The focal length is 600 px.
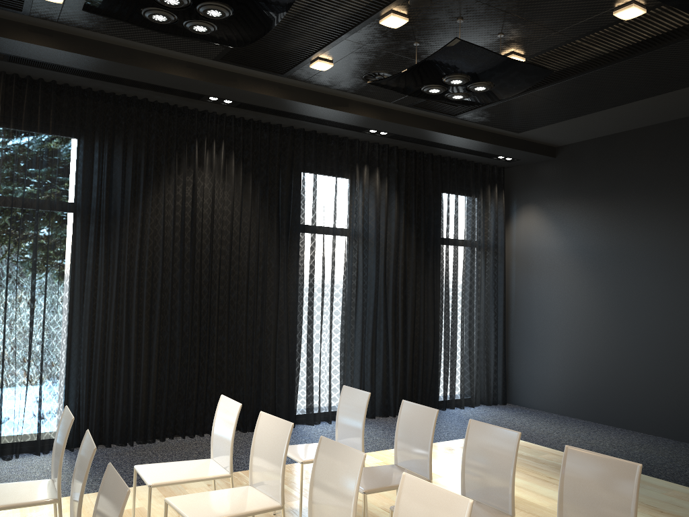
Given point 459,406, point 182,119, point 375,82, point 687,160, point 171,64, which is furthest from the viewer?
point 459,406

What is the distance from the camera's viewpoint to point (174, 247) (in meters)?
6.25

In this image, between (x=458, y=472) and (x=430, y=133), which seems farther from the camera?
(x=430, y=133)

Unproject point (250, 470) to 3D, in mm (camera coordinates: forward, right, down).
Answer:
(3369, -530, 1199)

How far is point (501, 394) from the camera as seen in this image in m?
8.54

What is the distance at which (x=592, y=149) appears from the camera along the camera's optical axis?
7.83 m

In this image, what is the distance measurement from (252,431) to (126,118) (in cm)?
353

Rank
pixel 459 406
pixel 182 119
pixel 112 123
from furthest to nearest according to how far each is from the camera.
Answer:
pixel 459 406
pixel 182 119
pixel 112 123

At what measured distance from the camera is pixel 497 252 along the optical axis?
8.61m

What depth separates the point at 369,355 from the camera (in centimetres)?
739

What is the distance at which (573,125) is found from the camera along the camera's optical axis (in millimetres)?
7273

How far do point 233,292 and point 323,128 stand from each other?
2242 mm

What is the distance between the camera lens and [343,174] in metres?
7.29

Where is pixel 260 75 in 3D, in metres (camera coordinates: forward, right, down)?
(5.86, -0.83, -1.80)

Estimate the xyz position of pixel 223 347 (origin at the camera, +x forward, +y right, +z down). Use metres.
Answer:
(6.39, -1.30, 0.95)

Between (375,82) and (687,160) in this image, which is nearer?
(375,82)

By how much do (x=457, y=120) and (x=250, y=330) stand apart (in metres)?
3.49

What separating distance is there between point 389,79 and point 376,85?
28 centimetres

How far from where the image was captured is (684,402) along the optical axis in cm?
667

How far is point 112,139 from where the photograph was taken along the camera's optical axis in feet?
19.2

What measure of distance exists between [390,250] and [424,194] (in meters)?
0.93

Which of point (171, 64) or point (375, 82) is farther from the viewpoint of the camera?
point (171, 64)

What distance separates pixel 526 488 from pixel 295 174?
4.14 metres
